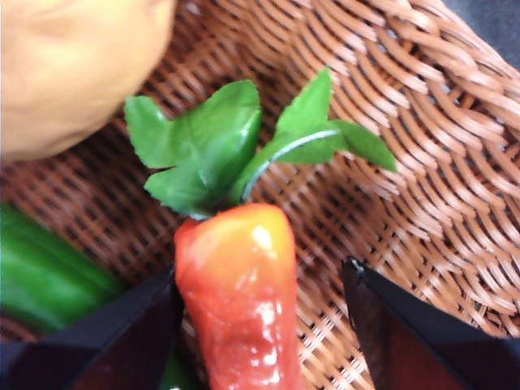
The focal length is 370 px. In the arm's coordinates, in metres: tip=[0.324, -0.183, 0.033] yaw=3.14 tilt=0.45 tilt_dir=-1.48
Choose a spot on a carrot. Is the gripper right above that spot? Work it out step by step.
Carrot: at (239, 300)
Where the gripper would land: (267, 266)
Error right in the image ≈ -0.004 m
Error up in the image ≈ -0.003 m
Image right, in the arm's axes = (cos(yaw), sin(yaw)) = (cos(3.14), sin(3.14)) = (-1.000, 0.002)
Image up, in the arm's axes = (-sin(yaw), cos(yaw)) = (-0.002, -1.000)
Move = error right * image right + error up * image up = -0.004 * (-1.000, 0.002) + (-0.003) * (-0.002, -1.000) = (0.004, 0.003) m
New position = tip + move = (0.324, -0.183) + (0.004, 0.003) = (0.328, -0.180) m
Distance to move = sqrt(0.004^2 + 0.003^2) = 0.005 m
Lined up (within 0.02 m)? 0.005 < 0.02, so yes
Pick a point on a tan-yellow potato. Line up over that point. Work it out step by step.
Tan-yellow potato: at (73, 65)
Where the gripper would land: (267, 266)
Error right in the image ≈ -0.049 m
Error up in the image ≈ 0.060 m
Image right, in the arm's axes = (cos(yaw), sin(yaw)) = (cos(3.14), sin(3.14)) = (-1.000, 0.002)
Image up, in the arm's axes = (-sin(yaw), cos(yaw)) = (-0.002, -1.000)
Move = error right * image right + error up * image up = -0.049 * (-1.000, 0.002) + 0.060 * (-0.002, -1.000) = (0.049, -0.060) m
New position = tip + move = (0.324, -0.183) + (0.049, -0.060) = (0.373, -0.243) m
Distance to move = sqrt(0.049^2 + (-0.060)^2) = 0.077 m
Lined up before moving (within 0.02 m)? 0.077 >= 0.02, so no
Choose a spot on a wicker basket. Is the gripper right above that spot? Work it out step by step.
Wicker basket: at (422, 147)
Where the gripper would land: (267, 266)
Error right in the image ≈ 0.053 m
Error up in the image ≈ 0.042 m
Image right, in the arm's axes = (cos(yaw), sin(yaw)) = (cos(3.14), sin(3.14)) = (-1.000, 0.002)
Image up, in the arm's axes = (-sin(yaw), cos(yaw)) = (-0.002, -1.000)
Move = error right * image right + error up * image up = 0.053 * (-1.000, 0.002) + 0.042 * (-0.002, -1.000) = (-0.053, -0.042) m
New position = tip + move = (0.324, -0.183) + (-0.053, -0.042) = (0.271, -0.225) m
Distance to move = sqrt((-0.053)^2 + (-0.042)^2) = 0.068 m
Lined up (within 0.02 m)? 0.068 >= 0.02, so no
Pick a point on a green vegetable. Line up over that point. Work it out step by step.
Green vegetable: at (48, 277)
Where the gripper would land: (267, 266)
Error right in the image ≈ -0.067 m
Error up in the image ≈ 0.001 m
Image right, in the arm's axes = (cos(yaw), sin(yaw)) = (cos(3.14), sin(3.14)) = (-1.000, 0.002)
Image up, in the arm's axes = (-sin(yaw), cos(yaw)) = (-0.002, -1.000)
Move = error right * image right + error up * image up = -0.067 * (-1.000, 0.002) + 0.001 * (-0.002, -1.000) = (0.067, -0.001) m
New position = tip + move = (0.324, -0.183) + (0.067, -0.001) = (0.391, -0.184) m
Distance to move = sqrt(0.067^2 + (-0.001)^2) = 0.067 m
Lined up before moving (within 0.02 m)? 0.067 >= 0.02, so no
